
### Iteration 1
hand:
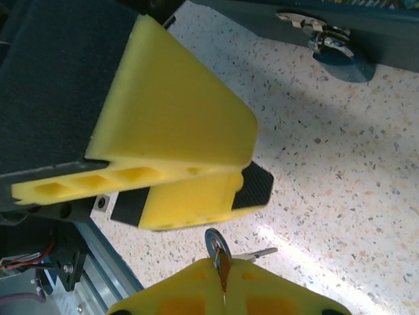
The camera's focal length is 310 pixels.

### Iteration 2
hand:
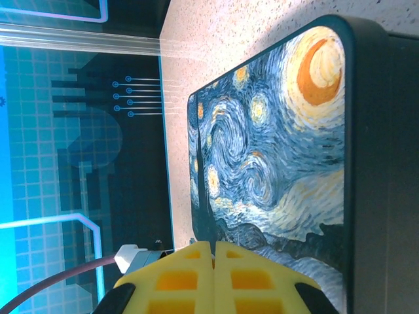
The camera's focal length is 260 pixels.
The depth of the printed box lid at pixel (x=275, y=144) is 10.6 centimeters.
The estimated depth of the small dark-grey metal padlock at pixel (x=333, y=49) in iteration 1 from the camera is 14.5 centimeters.
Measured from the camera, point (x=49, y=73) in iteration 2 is 71.2 centimeters away.
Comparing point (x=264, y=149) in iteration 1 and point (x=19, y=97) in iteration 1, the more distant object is point (x=264, y=149) in iteration 1.
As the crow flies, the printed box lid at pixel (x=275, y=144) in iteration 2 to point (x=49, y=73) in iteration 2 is 80.6 centimeters.
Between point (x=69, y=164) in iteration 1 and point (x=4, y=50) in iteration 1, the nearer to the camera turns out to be point (x=69, y=164) in iteration 1.
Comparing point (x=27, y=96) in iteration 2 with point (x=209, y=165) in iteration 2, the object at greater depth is point (x=27, y=96) in iteration 2.
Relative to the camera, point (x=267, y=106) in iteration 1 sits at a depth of 20.7 centimeters.
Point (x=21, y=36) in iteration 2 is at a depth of 67.2 centimeters.
